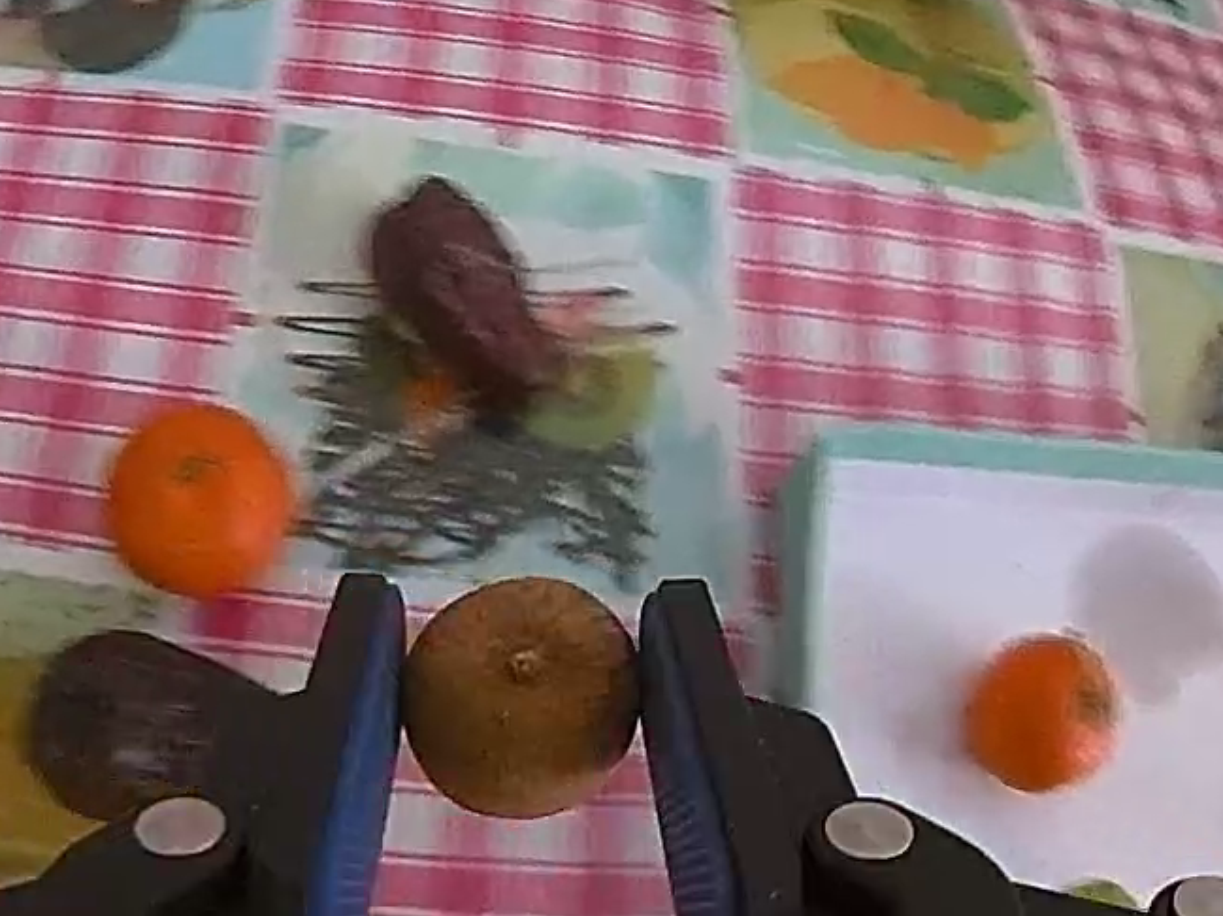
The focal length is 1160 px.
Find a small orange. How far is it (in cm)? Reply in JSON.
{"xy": [200, 504], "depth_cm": 21.2}
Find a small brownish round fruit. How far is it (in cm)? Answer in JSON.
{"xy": [524, 666], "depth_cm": 10.4}
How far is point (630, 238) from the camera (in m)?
0.294
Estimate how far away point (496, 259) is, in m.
0.256
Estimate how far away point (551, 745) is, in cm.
10.5
